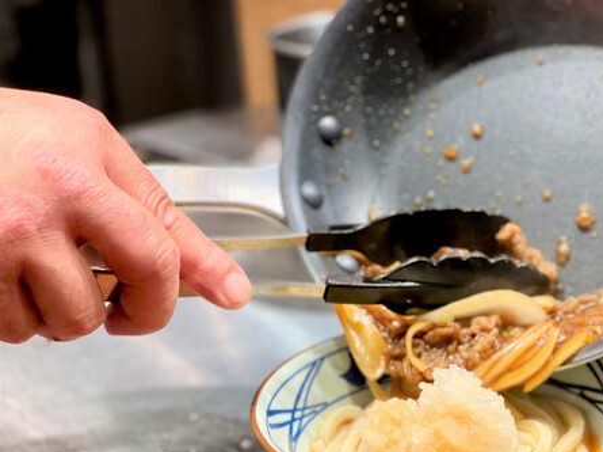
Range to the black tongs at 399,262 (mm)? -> 708 millimetres
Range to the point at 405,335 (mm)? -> 681 millimetres
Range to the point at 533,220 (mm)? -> 754 millimetres
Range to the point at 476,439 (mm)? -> 586 millimetres
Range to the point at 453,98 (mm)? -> 769 millimetres
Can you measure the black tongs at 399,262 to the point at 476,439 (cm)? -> 14.8 centimetres
